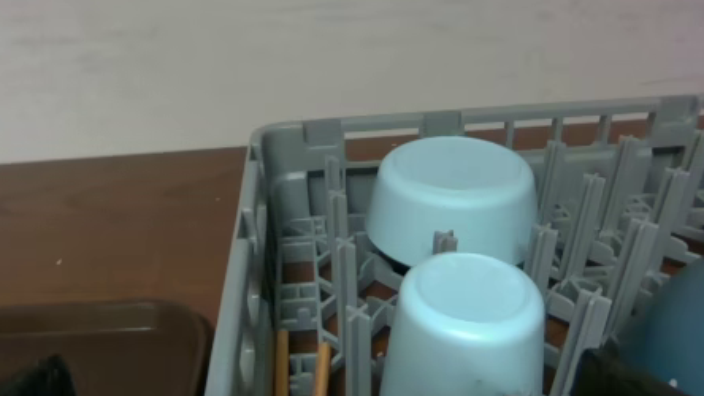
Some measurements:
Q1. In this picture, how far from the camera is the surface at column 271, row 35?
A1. About 556 millimeters

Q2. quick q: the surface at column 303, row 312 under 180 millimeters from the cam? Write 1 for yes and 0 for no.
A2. 0

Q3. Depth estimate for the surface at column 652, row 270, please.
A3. About 362 millimeters

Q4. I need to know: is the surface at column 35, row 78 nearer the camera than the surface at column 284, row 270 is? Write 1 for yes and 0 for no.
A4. 0

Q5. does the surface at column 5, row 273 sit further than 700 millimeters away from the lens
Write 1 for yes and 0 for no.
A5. 0

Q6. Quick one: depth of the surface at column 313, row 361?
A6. About 298 millimeters

